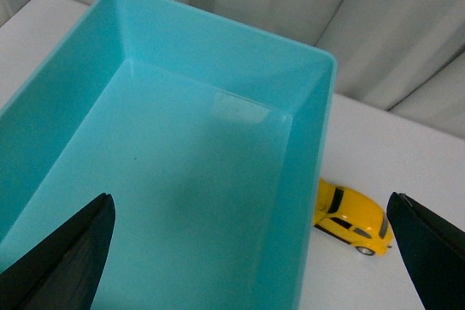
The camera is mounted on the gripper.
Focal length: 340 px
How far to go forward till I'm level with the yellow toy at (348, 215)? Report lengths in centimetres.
Approx. 15.5 centimetres.

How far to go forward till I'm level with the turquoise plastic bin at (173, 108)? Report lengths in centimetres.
Approx. 28.1 centimetres.

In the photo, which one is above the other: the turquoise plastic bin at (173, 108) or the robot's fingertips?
The turquoise plastic bin at (173, 108) appears above the robot's fingertips in the photo.

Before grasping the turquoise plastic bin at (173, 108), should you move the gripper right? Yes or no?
No.

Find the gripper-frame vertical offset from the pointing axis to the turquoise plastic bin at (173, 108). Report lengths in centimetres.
Move 11.6 centimetres down.

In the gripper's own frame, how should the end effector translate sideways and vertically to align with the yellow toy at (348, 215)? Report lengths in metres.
Shift 0.115 metres right and 0.164 metres down.

